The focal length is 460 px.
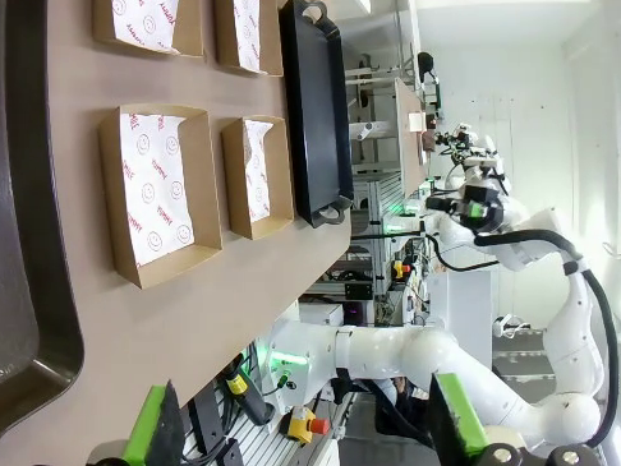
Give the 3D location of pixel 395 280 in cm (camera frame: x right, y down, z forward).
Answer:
(51.6, 28.7, 276.9)

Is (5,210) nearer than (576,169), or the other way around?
(5,210)

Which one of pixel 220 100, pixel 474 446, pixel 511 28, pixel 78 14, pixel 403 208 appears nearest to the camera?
pixel 474 446

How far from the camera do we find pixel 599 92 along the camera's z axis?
3.461m

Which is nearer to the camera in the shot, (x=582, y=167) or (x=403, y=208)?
(x=403, y=208)

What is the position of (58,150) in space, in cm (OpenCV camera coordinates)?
(-18.2, -6.0, 29.6)

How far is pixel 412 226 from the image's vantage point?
2.750 metres

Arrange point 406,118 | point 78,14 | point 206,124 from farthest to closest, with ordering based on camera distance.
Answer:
1. point 406,118
2. point 206,124
3. point 78,14

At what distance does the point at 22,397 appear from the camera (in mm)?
237

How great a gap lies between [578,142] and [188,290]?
4437 millimetres

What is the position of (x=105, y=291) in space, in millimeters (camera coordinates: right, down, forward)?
(-163, 46, 342)

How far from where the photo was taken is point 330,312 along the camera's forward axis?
259.2 centimetres

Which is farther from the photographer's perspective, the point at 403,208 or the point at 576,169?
the point at 576,169

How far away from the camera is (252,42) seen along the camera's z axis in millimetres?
594

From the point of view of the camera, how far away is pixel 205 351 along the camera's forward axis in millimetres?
478

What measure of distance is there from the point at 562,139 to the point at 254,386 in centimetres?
417.1

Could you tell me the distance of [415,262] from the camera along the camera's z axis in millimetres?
2950

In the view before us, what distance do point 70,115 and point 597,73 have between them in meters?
4.421

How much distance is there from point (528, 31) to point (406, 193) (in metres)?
2.534

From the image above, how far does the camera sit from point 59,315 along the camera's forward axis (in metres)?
0.274

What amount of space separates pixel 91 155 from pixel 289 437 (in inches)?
36.36

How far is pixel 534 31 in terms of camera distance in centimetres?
371.0

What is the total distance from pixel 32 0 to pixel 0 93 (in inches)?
2.54
